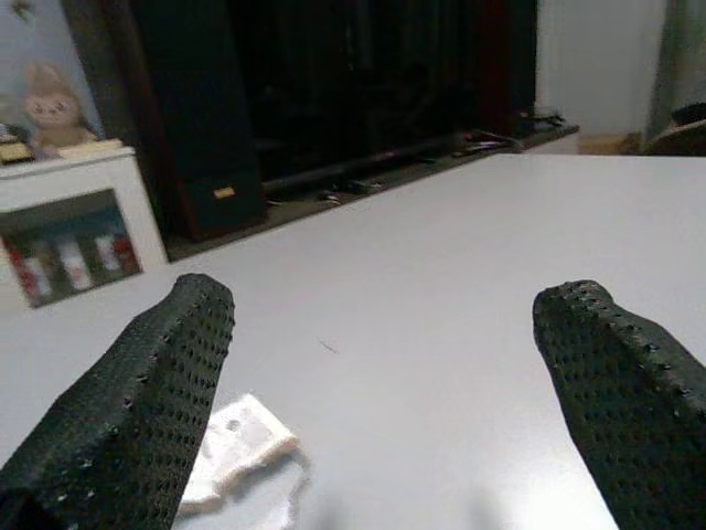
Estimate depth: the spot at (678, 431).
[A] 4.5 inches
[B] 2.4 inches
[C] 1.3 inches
B
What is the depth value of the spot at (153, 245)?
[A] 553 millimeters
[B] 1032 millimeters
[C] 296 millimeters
B
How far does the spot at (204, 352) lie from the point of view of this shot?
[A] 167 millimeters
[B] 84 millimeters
B
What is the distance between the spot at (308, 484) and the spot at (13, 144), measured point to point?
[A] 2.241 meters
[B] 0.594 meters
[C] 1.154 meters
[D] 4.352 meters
C
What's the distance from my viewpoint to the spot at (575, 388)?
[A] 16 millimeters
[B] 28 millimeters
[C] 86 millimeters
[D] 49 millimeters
C
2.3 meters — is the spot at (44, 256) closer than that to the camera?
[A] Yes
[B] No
A
